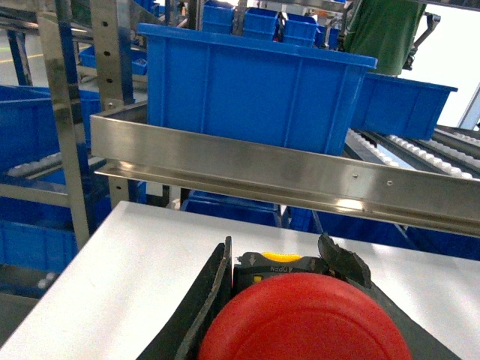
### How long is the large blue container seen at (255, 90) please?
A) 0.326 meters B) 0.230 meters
A

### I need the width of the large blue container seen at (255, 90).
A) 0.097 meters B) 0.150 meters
B

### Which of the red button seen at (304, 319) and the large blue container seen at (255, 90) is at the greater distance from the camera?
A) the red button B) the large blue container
B

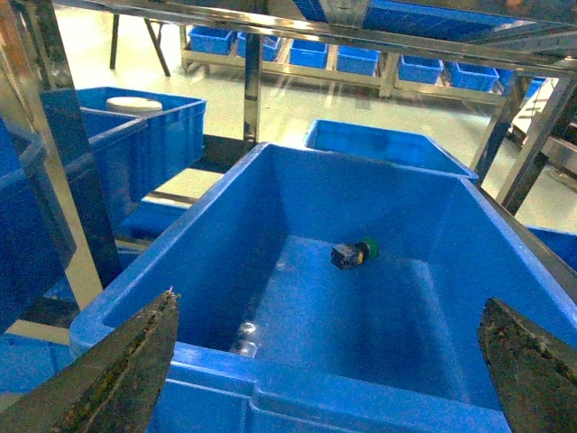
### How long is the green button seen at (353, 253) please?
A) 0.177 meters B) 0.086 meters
B

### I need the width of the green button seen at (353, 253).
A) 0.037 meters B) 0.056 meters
A

